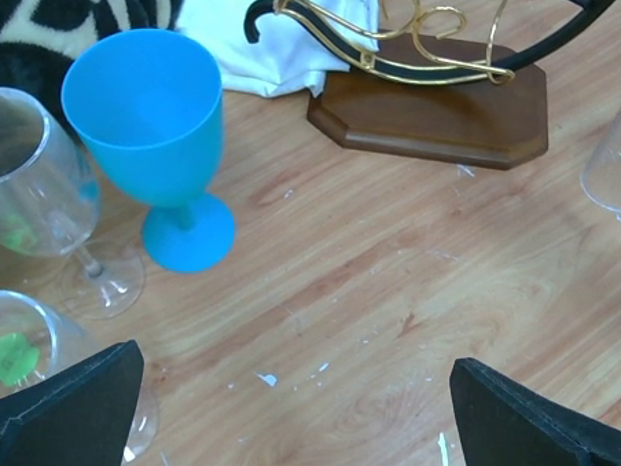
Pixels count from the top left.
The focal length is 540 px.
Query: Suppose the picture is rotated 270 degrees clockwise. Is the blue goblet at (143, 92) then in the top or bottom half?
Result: bottom
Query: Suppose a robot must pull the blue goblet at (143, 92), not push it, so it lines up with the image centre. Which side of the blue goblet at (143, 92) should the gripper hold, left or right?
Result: right
